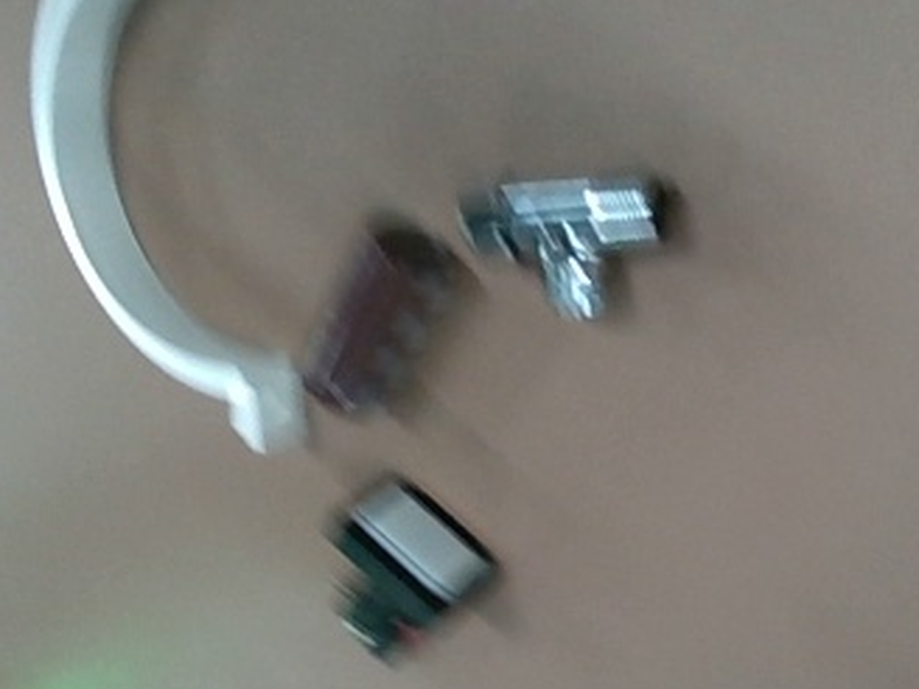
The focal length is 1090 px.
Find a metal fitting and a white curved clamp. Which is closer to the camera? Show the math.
Metal fitting: at (570, 225), depth ≈ 30.4 cm
White curved clamp: at (105, 172), depth ≈ 40.1 cm
Comparison: 30.4 < 40.1
Answer: metal fitting
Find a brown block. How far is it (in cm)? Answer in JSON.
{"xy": [379, 315], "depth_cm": 33.6}
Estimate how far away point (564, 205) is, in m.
0.304
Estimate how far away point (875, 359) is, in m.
0.296
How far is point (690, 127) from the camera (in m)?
0.300
